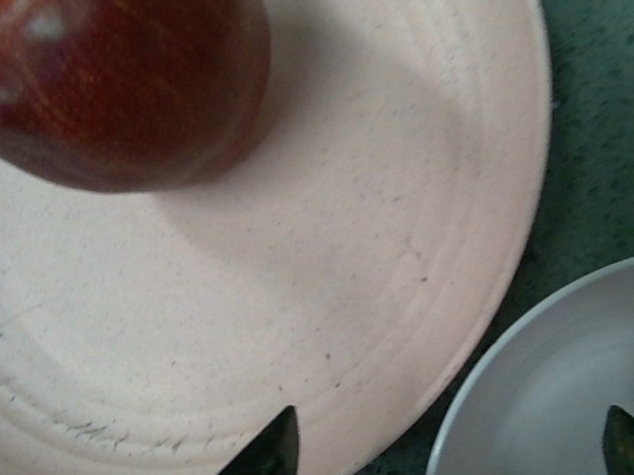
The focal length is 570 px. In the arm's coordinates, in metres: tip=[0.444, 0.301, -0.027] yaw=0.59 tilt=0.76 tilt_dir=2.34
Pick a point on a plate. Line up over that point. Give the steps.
Plate: at (296, 273)
Where the gripper would land: (444, 420)
Error right in the image ≈ -0.047 m
Error up in the image ≈ 0.043 m
Image right, in the arm's axes = (cos(yaw), sin(yaw)) = (cos(0.59), sin(0.59)) = (0.831, 0.556)
Image up, in the arm's axes = (-sin(yaw), cos(yaw)) = (-0.556, 0.831)
Move = error right · image right + error up · image up = -0.047 · (0.831, 0.556) + 0.043 · (-0.556, 0.831) = (-0.063, 0.010) m
Goal = tip + move = (0.444, 0.301) + (-0.063, 0.010) = (0.381, 0.311) m
Length of the move = √((-0.063)² + 0.010²) = 0.064 m
Lined up before the move (within 0.02 m)? 0.064 ≥ 0.02, so no
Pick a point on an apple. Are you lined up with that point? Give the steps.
Apple: at (110, 60)
Where the gripper would land: (444, 420)
Error right in the image ≈ -0.063 m
Error up in the image ≈ 0.068 m
Image right, in the arm's axes = (cos(yaw), sin(yaw)) = (cos(0.59), sin(0.59)) = (0.831, 0.556)
Image up, in the arm's axes = (-sin(yaw), cos(yaw)) = (-0.556, 0.831)
Move = error right · image right + error up · image up = -0.063 · (0.831, 0.556) + 0.068 · (-0.556, 0.831) = (-0.090, 0.021) m
Goal = tip + move = (0.444, 0.301) + (-0.090, 0.021) = (0.354, 0.322) m
Length of the move = √((-0.090)² + 0.021²) = 0.092 m
Lined up (within 0.02 m)? 0.092 ≥ 0.02, so no
